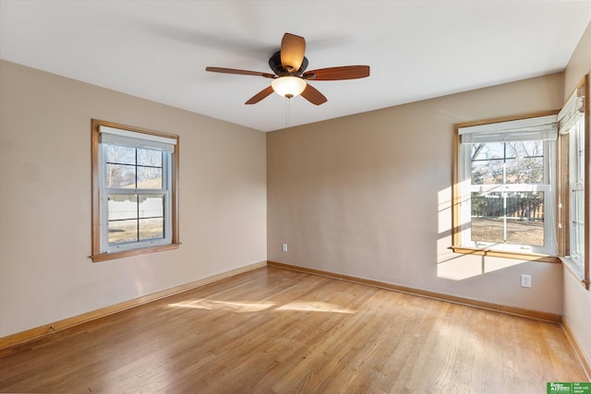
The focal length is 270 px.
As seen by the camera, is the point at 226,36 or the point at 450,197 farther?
the point at 450,197

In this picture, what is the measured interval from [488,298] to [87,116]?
4623 millimetres

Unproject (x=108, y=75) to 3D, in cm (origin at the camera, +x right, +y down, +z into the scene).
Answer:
(-178, -116, 257)

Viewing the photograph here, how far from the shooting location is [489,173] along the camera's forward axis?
2.95 m

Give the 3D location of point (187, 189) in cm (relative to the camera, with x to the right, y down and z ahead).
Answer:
(-145, -10, 364)

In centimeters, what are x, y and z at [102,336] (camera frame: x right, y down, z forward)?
(-173, 125, 242)

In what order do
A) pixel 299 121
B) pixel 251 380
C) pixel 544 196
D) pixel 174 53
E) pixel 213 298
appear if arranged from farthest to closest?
pixel 299 121, pixel 213 298, pixel 544 196, pixel 174 53, pixel 251 380

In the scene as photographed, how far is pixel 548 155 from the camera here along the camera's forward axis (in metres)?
2.64

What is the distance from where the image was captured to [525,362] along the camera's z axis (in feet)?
6.62

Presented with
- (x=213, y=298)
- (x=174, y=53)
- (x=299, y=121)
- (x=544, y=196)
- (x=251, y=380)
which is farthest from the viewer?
(x=299, y=121)

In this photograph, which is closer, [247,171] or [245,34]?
[245,34]

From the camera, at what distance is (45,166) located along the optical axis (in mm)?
2498

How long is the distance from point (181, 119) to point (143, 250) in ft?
5.68

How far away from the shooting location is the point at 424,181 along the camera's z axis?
10.8 feet

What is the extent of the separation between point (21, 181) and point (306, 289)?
10.3 ft

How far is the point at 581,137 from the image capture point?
85.7 inches

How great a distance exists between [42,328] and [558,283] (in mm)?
4813

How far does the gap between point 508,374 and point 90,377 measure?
292cm

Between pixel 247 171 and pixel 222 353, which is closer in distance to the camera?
pixel 222 353

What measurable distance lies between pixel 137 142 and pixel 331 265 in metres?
3.06

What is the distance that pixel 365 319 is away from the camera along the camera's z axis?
2.72 meters

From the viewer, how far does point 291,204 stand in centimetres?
457

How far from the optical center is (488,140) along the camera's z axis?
2863mm
